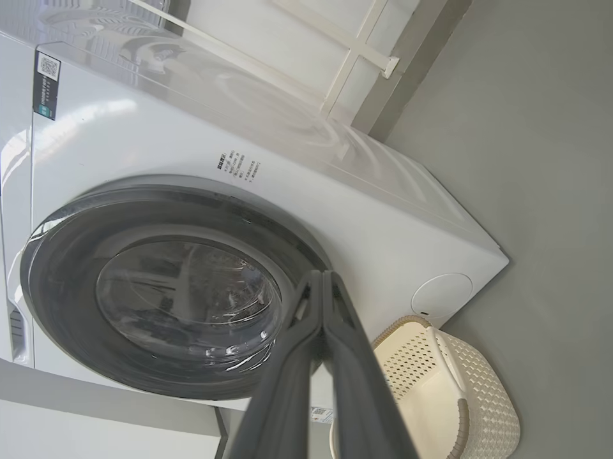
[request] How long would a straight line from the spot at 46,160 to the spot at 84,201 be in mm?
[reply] That's roughly 73 mm.
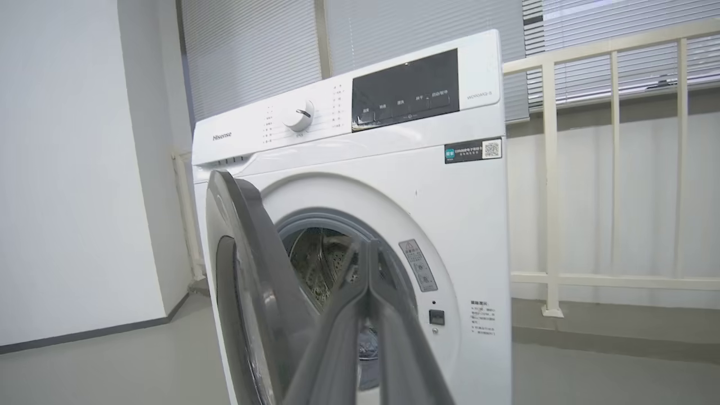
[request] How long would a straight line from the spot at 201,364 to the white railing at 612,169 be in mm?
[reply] That's roughly 1705 mm.
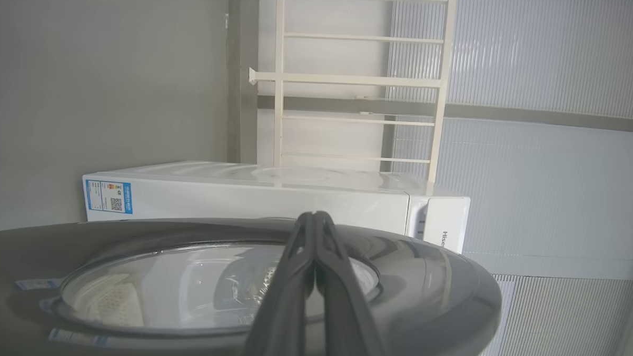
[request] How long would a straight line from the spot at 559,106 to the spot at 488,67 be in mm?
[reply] That's roughly 369 mm.
